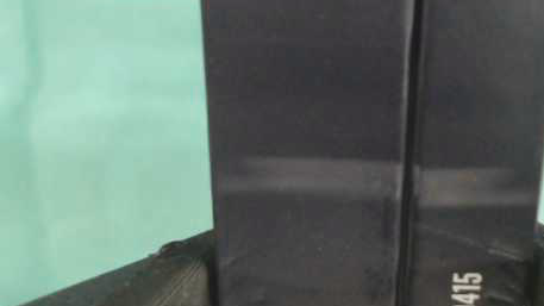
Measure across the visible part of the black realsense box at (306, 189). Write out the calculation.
Actual span ≈ 2.9 cm
Edges: (213, 189), (400, 189)
Span in pixels = 400 - 213 = 187 px
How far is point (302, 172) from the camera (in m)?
0.12
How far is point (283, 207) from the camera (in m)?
0.12
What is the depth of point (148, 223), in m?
0.45
